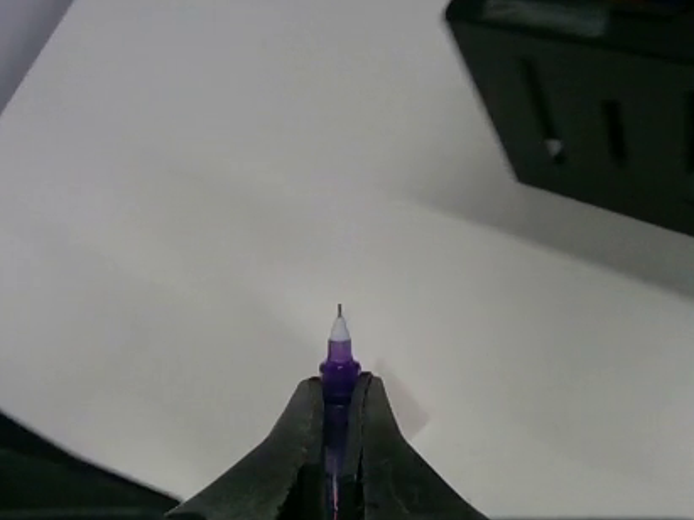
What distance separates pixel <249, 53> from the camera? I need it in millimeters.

494

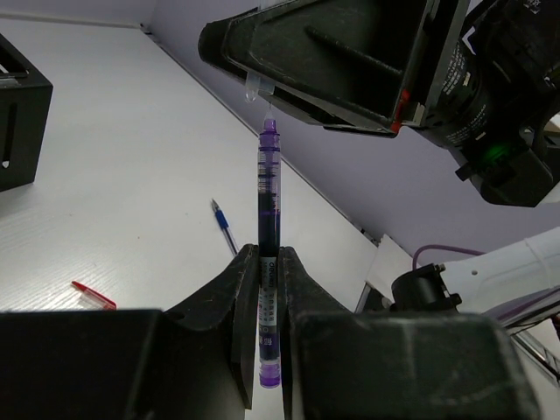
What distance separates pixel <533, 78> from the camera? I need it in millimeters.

199

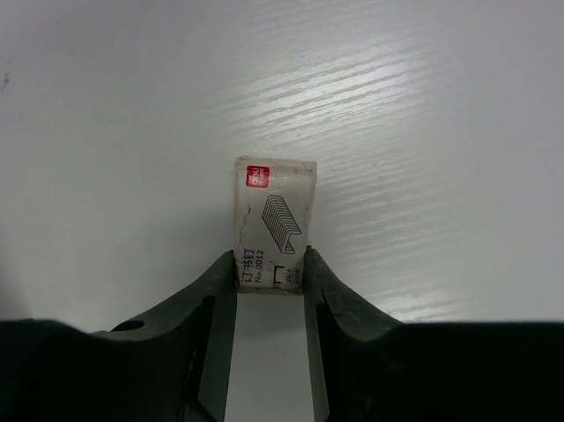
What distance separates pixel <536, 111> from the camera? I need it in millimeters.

144

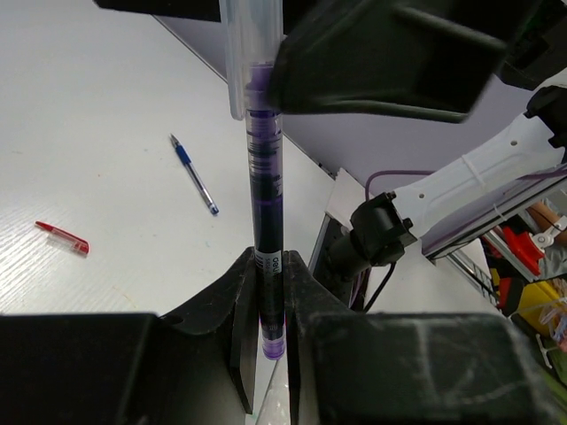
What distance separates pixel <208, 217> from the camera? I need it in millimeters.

457

